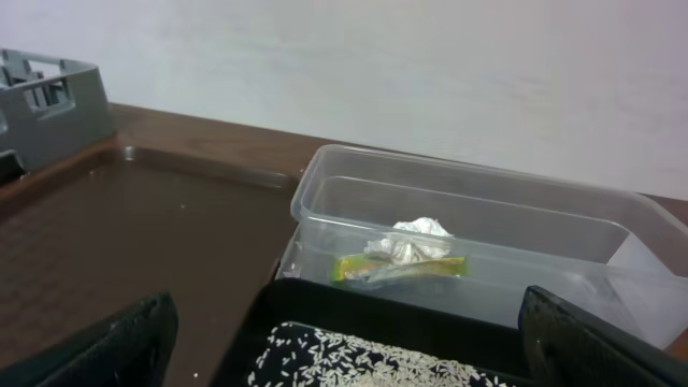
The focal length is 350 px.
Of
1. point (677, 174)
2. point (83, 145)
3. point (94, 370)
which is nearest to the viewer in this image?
point (94, 370)

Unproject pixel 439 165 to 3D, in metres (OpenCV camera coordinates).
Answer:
(0.095, -0.026, 0.336)

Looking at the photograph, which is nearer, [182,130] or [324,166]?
[324,166]

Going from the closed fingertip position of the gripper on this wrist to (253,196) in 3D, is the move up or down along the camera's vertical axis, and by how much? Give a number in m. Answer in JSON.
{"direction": "up", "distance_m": 0.030}

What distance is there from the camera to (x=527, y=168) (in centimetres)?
56.2

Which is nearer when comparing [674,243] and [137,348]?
[137,348]

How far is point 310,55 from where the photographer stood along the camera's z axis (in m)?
0.54

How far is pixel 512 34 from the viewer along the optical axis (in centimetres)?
47.8

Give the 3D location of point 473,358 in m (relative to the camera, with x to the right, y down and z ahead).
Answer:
(0.096, 0.120, 0.250)

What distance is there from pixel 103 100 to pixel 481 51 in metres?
0.56

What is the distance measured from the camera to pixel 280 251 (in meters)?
0.35

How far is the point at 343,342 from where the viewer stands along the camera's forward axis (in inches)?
10.34

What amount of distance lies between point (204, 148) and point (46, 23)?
386 mm

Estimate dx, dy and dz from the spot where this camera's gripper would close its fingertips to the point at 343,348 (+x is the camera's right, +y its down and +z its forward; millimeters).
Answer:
(2, 82, 164)

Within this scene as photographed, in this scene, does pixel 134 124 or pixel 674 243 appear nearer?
pixel 674 243

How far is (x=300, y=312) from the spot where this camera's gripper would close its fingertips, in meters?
0.19

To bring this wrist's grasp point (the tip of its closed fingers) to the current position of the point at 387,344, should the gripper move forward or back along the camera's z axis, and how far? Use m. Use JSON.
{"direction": "forward", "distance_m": 0.168}

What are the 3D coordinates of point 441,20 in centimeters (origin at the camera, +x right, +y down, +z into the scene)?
(14.1, -24.1, 48.8)

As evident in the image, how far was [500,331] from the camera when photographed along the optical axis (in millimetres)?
240

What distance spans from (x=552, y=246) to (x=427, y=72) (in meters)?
0.30

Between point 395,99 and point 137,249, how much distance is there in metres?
0.41

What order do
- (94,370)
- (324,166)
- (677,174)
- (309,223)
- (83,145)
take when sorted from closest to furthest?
(94,370)
(309,223)
(324,166)
(83,145)
(677,174)

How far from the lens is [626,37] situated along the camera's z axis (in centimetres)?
45.5

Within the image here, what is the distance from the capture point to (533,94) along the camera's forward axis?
0.51 m

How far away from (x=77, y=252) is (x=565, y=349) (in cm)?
38.9

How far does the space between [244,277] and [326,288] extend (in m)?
0.10

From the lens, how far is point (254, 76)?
57.5cm
